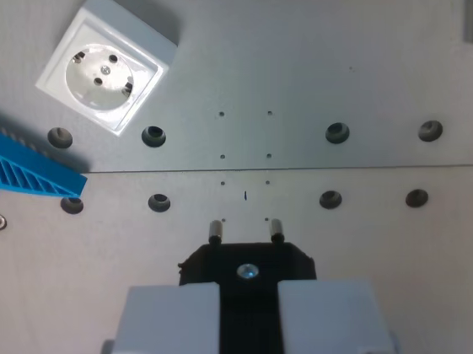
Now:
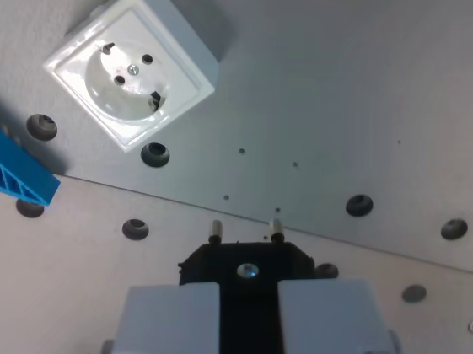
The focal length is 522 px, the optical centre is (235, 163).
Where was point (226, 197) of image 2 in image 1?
[222, 156]
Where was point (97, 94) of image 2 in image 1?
[82, 96]
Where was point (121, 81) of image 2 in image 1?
[100, 81]
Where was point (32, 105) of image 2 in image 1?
[47, 122]
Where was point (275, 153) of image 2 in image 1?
[249, 108]
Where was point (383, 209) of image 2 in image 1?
[358, 131]
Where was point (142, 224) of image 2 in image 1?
[165, 198]
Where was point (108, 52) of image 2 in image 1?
[79, 61]
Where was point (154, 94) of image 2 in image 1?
[127, 85]
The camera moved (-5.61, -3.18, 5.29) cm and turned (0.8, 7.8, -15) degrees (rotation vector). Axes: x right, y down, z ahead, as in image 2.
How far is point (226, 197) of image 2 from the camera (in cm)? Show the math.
Same point in image 1: (222, 156)
Lens distortion: small
Corrected for the turn = (222, 156) rotated by (-0.8, -7.8, 15) degrees = (152, 151)
Disparity in x = 152 − 226 = -74 px
Pixels from centre = 152 − 235 = -83 px
Depth = (focal length × move right − pixels from centre × move ahead) ÷ disparity = (522 × (-5.61) − (-83) × 5.29) ÷ (-74) = (-2928.42 − (-439.07)) ÷ (-74) = -2489.35 ÷ (-74) = 33.6 cm
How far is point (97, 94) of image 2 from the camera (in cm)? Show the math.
Same point in image 1: (82, 96)
Lens distortion: small
Corrected for the turn = (82, 96) rotated by (-0.8, -7.8, 15) degrees = (26, 52)
Disparity in x = 26 − 97 = -71 px
Pixels from centre = 26 − 235 = -209 px
Depth = (focal length × move right − pixels from centre × move ahead) ÷ disparity = (522 × (-5.61) − (-209) × 5.29) ÷ (-71) = (-2928.42 − (-1105.61)) ÷ (-71) = -1822.81 ÷ (-71) = 25.7 cm
